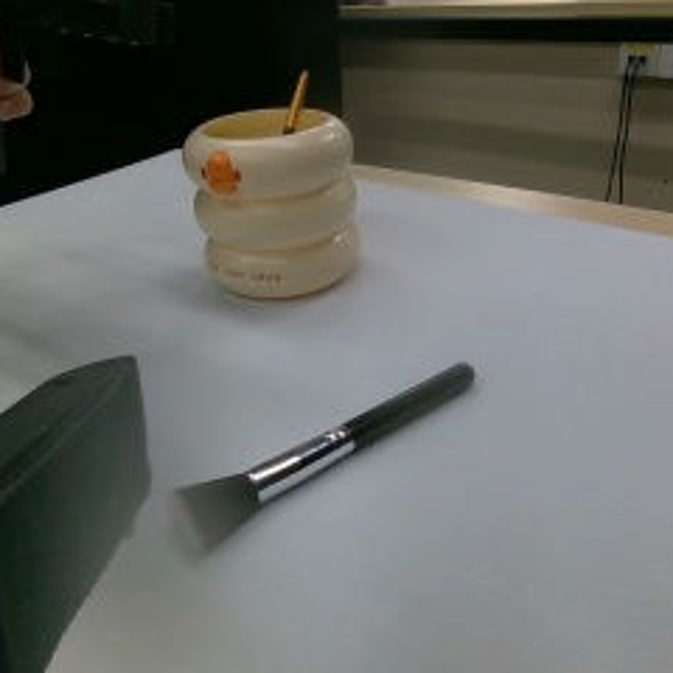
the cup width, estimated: 9.6 cm
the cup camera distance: 34.8 cm
